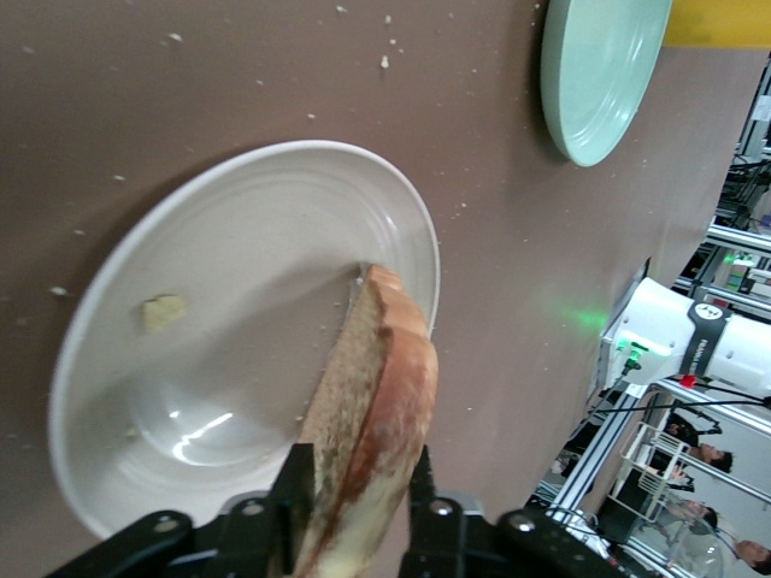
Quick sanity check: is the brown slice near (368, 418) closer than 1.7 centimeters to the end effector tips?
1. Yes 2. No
2
